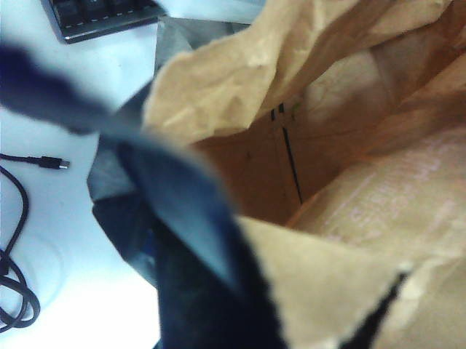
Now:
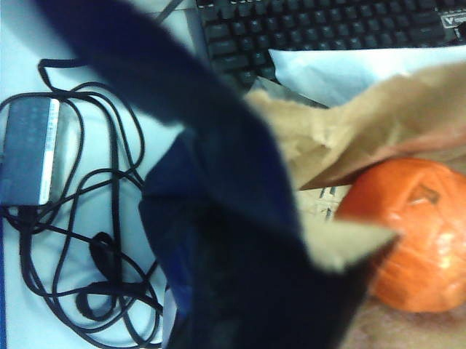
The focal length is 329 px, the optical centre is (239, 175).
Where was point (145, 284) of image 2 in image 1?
[6, 261]
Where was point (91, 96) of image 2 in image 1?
out of view
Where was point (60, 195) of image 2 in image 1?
out of view
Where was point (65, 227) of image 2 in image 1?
out of view
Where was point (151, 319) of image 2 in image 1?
[21, 296]
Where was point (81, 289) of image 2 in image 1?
out of view
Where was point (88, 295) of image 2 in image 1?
out of view
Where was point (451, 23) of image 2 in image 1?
out of view
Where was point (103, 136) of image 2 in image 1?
out of view
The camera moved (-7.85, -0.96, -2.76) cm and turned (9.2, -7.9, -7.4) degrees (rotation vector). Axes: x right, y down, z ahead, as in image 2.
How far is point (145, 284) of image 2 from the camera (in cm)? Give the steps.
In image 1: (6, 261)
Lens distortion: small
With the camera's turn undone = (6, 261) rotated by (-9.2, 7.9, 7.4) degrees = (48, 283)
Disparity in x = 48 - 145 = -97 px
Pixels from centre = 48 - 239 = -191 px
Depth = (focal length * move right - pixels from centre * move ahead) / disparity = (329 * (-7.85) - (-191) * (-2.76)) / (-97) = (-2582.65 - 527.16) / (-97) = -3109.81 / (-97) = 32.1 cm
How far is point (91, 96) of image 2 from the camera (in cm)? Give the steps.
In image 1: out of view, so can't triangulate
Depth: about 36.7 cm
